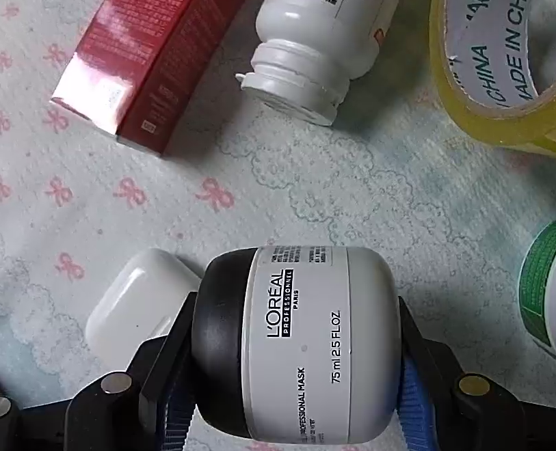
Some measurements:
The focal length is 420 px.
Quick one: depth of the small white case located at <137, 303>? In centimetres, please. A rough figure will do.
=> 16 centimetres
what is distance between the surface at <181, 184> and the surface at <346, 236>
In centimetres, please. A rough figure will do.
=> 7 centimetres
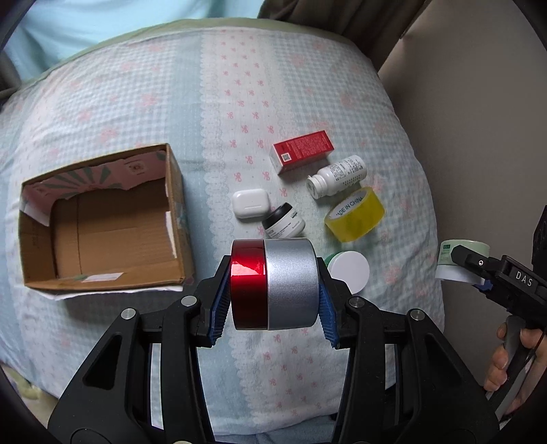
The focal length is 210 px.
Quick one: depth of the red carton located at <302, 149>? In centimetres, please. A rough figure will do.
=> 33 centimetres
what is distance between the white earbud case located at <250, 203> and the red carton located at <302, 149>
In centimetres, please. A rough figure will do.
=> 12 centimetres
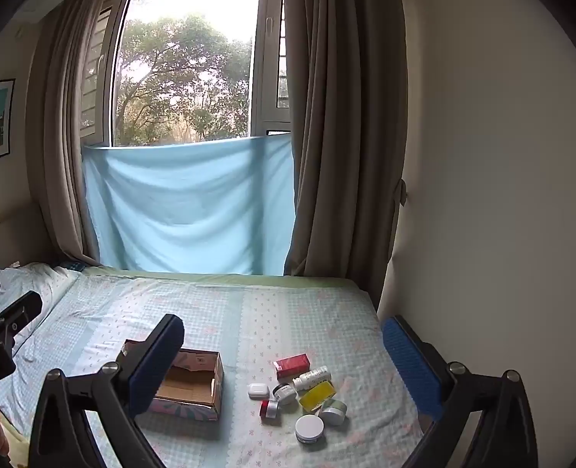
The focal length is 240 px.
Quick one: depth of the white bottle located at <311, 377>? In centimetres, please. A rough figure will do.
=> 56 centimetres
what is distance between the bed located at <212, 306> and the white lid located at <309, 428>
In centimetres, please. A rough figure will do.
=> 61 centimetres
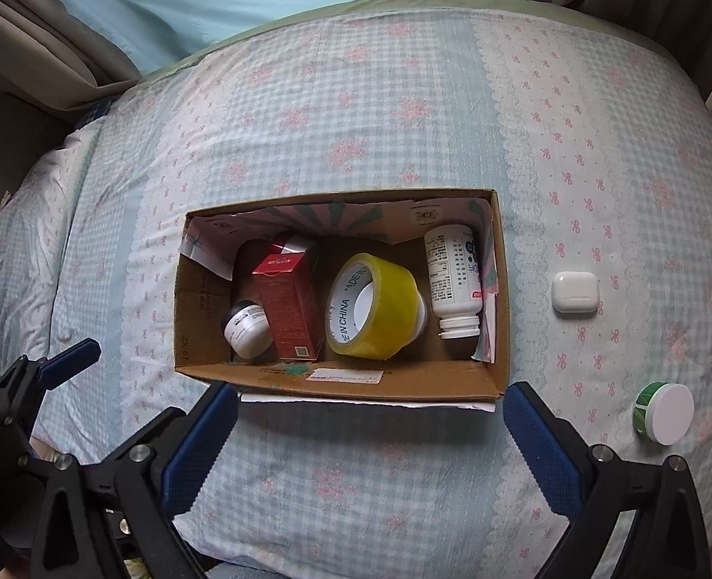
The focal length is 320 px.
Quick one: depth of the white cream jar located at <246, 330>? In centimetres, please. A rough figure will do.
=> 32 centimetres
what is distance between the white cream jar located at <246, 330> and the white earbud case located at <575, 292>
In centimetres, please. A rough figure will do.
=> 35 centimetres
